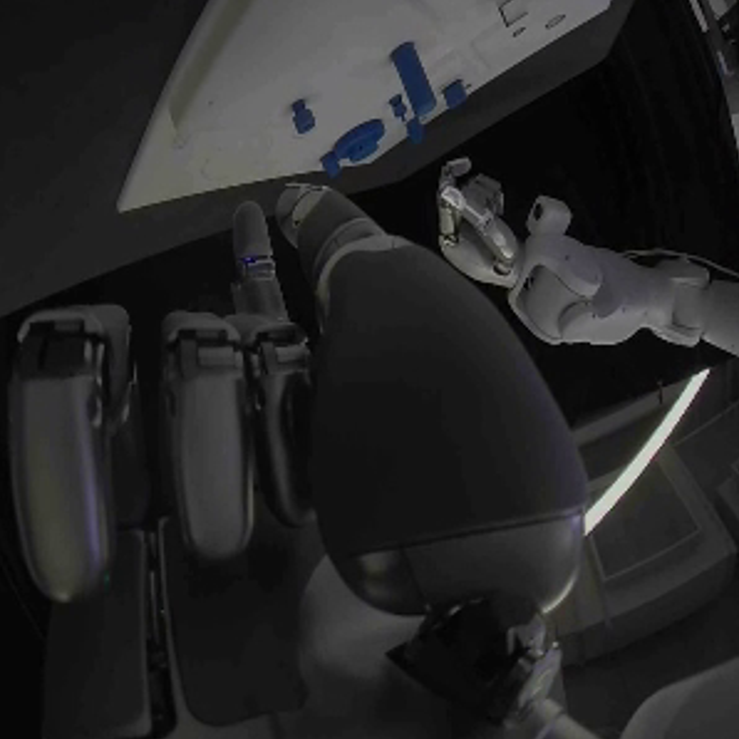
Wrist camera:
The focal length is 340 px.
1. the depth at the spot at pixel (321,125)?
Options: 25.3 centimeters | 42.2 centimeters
25.3 centimeters
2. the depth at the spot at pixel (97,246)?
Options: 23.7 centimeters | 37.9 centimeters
23.7 centimeters
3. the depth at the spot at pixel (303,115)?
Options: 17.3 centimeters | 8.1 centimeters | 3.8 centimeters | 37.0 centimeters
17.3 centimeters
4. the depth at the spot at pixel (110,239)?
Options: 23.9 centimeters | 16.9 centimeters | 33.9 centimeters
23.9 centimeters
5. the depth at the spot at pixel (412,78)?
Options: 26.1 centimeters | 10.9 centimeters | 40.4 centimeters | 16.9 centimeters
16.9 centimeters
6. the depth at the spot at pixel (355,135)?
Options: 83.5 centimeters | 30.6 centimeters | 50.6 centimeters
30.6 centimeters
